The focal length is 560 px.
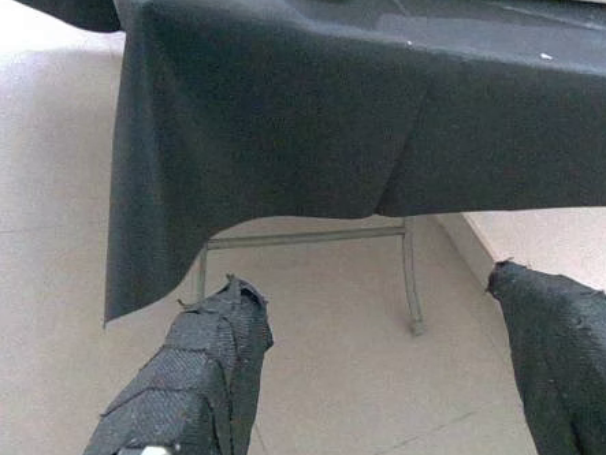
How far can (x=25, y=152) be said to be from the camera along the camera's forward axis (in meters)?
1.00

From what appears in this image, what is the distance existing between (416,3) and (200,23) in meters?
0.16

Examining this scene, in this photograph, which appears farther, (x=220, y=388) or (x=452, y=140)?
(x=452, y=140)

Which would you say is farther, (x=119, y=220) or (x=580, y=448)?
(x=119, y=220)

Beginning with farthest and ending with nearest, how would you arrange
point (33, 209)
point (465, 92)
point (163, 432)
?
1. point (33, 209)
2. point (465, 92)
3. point (163, 432)

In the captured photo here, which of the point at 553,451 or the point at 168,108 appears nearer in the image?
the point at 553,451

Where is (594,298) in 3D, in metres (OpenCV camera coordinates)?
(0.043, 0.011, 0.079)

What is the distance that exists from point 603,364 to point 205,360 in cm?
5.1

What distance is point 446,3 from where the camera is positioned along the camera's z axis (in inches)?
15.06

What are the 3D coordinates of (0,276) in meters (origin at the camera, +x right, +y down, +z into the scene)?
(-0.454, 0.075, 0.864)

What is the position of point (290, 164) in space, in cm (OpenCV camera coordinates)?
(-0.7, -3.8, 34.7)

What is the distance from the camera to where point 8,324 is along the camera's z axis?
82.6cm

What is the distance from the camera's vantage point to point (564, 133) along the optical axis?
0.41 m

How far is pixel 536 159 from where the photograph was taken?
41.7 centimetres

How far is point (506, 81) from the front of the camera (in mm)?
359

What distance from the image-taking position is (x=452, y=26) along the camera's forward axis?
36.2cm

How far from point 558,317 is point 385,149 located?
0.29 m

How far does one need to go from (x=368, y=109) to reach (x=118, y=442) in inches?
11.59

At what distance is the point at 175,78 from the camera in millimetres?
280

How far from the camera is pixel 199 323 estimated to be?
0.08 metres

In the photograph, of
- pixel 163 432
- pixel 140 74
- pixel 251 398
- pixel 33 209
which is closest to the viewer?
pixel 163 432

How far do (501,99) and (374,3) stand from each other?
0.10m

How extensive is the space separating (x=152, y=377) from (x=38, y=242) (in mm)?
934
